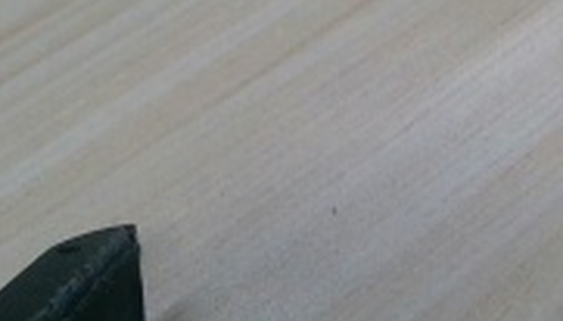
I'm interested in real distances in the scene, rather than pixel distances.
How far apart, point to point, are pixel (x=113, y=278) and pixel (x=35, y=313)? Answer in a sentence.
The distance from pixel (x=113, y=278) to pixel (x=35, y=313) is 1.3 cm.

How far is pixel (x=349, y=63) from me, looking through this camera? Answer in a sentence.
Pixel (x=349, y=63) sits 13.1 cm from the camera.

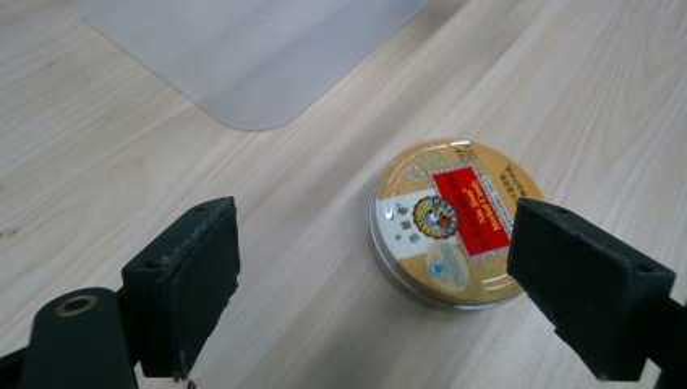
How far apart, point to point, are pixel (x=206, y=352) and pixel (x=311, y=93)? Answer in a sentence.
The distance from pixel (x=206, y=352) to pixel (x=311, y=93) is 13.6 cm.

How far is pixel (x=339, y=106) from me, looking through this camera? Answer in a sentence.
Pixel (x=339, y=106) sits 19.1 cm from the camera.

